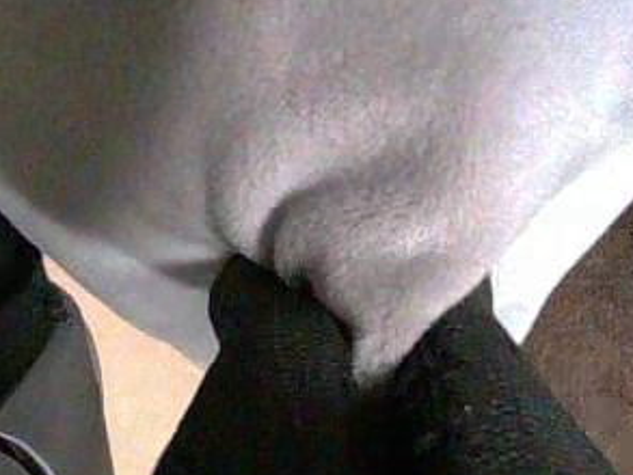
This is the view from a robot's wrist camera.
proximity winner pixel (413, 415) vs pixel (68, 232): pixel (413, 415)
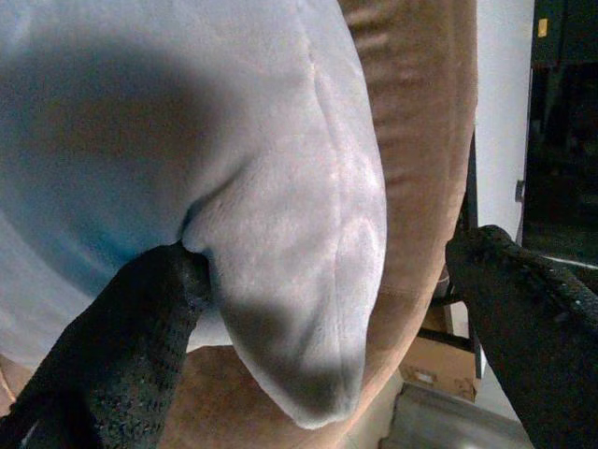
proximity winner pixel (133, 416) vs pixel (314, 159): pixel (133, 416)
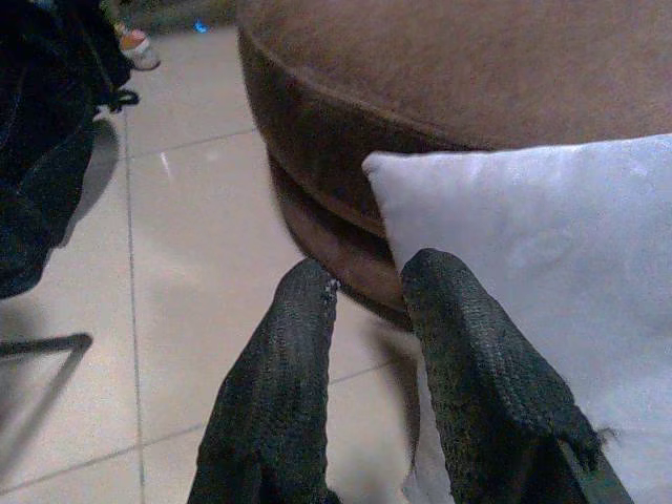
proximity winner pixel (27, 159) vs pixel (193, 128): pixel (27, 159)
